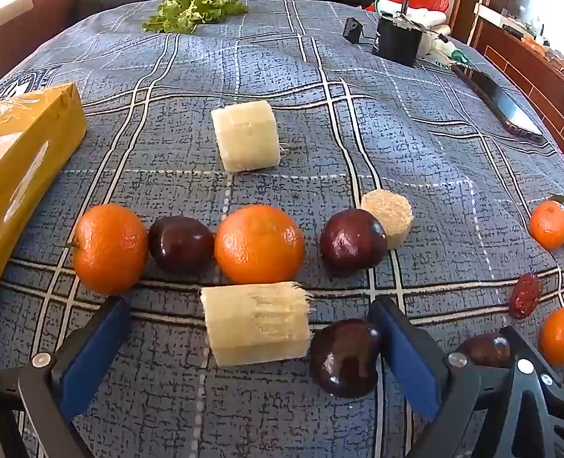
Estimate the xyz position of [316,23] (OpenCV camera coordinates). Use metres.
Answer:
(0.061, -0.304, 0.338)

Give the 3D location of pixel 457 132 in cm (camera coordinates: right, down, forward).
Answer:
(15.7, -8.1, 20.3)

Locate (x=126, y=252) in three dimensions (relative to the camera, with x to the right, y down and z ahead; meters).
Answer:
(-0.058, 0.009, 0.093)

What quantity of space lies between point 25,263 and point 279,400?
0.15 metres

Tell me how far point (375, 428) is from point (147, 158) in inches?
7.26

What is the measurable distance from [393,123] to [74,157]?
0.22 meters

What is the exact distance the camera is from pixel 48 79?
0.21 meters

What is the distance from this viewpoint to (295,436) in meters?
0.08

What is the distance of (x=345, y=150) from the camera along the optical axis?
17.0cm

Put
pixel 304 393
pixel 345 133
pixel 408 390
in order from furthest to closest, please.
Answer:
pixel 345 133 > pixel 304 393 > pixel 408 390

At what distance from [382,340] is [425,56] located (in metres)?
0.38

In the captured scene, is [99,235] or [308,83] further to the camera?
[308,83]

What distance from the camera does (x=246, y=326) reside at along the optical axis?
0.08 metres

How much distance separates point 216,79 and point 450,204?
0.668ft

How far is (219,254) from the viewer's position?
0.10 m

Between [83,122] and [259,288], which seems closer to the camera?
[259,288]

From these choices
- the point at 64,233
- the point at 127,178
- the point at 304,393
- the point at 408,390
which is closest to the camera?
the point at 408,390

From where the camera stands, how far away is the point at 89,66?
22.4 centimetres

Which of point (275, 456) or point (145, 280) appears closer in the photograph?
point (275, 456)

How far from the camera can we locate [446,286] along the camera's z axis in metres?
0.12

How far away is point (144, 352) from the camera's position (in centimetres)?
9.6

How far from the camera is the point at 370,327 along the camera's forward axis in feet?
0.31

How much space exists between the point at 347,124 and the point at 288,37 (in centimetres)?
17.5
